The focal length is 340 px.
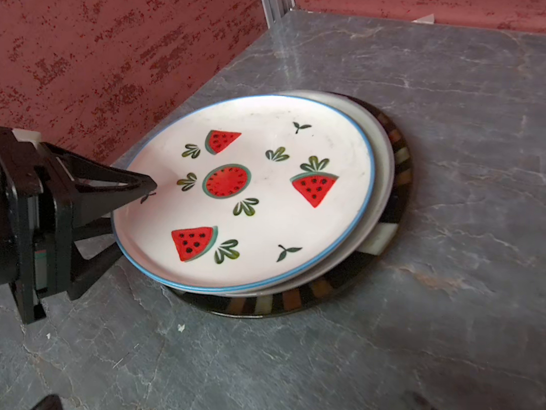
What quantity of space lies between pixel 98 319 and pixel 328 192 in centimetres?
21.7

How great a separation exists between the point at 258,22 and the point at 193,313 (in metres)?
0.474

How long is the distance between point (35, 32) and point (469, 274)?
0.462 m

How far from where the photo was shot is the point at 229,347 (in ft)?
0.760

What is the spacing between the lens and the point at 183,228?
258 millimetres

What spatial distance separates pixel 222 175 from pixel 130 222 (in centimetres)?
8.7

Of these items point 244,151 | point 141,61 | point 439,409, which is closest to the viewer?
point 439,409

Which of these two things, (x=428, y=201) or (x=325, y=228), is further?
(x=428, y=201)

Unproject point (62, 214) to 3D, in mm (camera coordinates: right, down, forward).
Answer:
(-115, 5, 169)

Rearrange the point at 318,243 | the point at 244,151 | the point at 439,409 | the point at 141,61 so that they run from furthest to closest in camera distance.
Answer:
the point at 141,61 > the point at 244,151 > the point at 318,243 > the point at 439,409

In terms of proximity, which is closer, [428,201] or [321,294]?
[321,294]

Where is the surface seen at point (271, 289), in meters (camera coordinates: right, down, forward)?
(-0.002, 0.050, 0.214)

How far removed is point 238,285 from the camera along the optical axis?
211 millimetres

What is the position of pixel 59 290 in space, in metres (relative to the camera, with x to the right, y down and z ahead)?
(-0.133, 0.050, 0.191)

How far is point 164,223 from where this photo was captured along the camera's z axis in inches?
10.35

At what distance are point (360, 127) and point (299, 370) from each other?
173 mm

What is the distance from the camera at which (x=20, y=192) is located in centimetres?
15.0

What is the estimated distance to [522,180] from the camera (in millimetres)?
260

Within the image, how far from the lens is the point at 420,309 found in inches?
8.70

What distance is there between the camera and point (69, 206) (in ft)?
0.555

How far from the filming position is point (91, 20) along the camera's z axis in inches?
15.33

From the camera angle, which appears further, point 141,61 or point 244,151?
point 141,61

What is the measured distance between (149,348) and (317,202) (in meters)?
0.164
